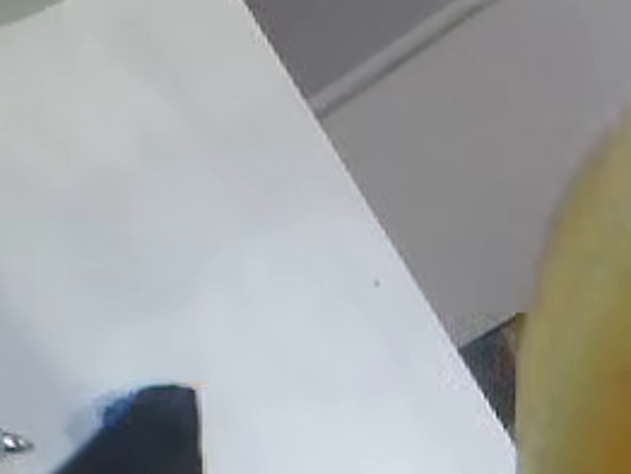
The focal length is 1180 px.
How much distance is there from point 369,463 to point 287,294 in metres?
0.106

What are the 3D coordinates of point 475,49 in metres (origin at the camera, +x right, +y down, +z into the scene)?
(0.203, -0.240, 1.489)

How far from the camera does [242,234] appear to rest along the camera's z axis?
684 millimetres

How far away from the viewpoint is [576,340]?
0.195 m

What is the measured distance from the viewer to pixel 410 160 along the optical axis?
1.549m

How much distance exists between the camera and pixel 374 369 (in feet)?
2.383

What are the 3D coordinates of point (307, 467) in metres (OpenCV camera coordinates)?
(-0.003, 0.117, 0.614)

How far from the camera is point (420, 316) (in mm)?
820

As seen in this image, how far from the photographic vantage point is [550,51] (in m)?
1.454

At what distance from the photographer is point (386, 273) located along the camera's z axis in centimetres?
81.1

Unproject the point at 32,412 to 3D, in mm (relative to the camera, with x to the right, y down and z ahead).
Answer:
(-109, 68, 484)

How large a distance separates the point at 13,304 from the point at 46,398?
1.68 inches

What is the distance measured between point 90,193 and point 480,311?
104.6cm

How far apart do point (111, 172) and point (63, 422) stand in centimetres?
16.1

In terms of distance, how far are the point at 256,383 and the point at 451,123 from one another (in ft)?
3.121

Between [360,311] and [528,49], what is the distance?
80.2 cm

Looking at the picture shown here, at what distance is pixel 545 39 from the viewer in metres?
1.453

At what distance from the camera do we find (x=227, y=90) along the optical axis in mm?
767
